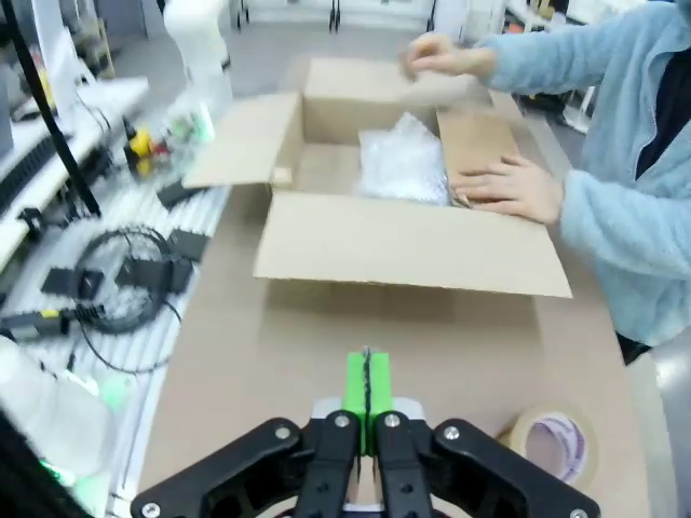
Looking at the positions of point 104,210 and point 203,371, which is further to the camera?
point 104,210

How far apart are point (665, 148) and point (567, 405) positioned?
34.4 centimetres

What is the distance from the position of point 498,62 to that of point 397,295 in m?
0.40

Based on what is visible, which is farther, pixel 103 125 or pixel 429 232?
pixel 103 125

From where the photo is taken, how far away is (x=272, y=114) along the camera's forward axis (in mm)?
586

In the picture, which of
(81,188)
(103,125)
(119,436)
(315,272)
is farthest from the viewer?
(103,125)

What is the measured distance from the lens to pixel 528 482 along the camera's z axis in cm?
7.1

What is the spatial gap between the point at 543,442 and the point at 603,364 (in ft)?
0.43

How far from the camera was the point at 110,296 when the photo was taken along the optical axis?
2.187 ft

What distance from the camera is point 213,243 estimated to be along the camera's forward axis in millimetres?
550

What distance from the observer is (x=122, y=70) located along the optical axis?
2.56 metres

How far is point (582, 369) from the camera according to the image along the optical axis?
386 mm

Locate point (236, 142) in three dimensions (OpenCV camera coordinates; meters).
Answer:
(-0.144, -0.185, 0.541)

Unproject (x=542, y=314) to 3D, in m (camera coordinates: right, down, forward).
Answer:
(0.254, 0.055, 0.438)

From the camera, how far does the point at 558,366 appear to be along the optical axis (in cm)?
39.4

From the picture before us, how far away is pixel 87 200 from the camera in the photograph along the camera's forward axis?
69.4 cm

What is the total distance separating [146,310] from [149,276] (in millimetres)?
74

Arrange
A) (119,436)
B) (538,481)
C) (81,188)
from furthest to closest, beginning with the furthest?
(81,188) > (119,436) > (538,481)

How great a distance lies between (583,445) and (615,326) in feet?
0.95

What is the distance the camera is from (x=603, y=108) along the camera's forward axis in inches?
18.98

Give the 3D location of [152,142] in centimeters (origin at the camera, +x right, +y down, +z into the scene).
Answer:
(-46.1, -32.0, 88.2)

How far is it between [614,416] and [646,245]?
194 millimetres

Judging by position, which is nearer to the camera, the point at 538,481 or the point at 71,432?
the point at 538,481
